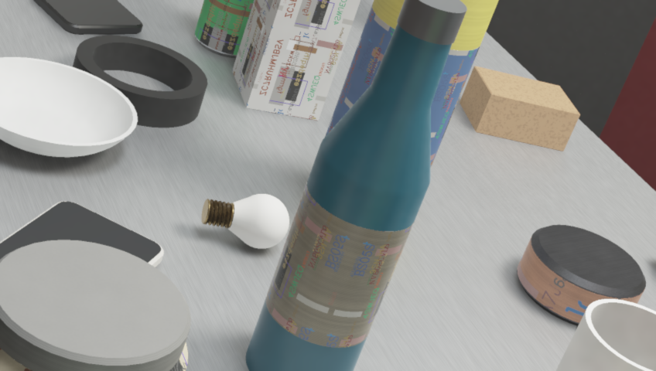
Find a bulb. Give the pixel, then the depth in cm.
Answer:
(250, 219), 79.8 cm

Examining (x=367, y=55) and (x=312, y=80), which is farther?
(x=312, y=80)

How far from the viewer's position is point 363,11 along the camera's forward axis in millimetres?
1284

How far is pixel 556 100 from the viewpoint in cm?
112.1

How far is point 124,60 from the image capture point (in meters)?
0.98

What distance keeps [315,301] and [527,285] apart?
0.837 feet

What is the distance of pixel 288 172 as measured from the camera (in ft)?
3.03

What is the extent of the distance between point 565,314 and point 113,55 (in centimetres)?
39.2

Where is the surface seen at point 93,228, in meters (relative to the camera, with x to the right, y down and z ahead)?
(-0.140, 0.026, 0.762)

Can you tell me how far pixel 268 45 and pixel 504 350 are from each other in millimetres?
312

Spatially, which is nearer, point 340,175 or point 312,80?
point 340,175

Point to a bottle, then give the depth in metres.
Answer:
[358, 205], 0.634 metres

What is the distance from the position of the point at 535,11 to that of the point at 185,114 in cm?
383.6

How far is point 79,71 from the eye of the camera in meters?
0.90

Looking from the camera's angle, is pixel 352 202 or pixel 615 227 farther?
pixel 615 227

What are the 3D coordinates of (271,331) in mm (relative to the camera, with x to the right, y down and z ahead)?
(-31, 79, 684)

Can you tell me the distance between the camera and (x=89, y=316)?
1.608 ft

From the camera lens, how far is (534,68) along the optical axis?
4073mm

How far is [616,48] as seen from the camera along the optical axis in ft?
14.93
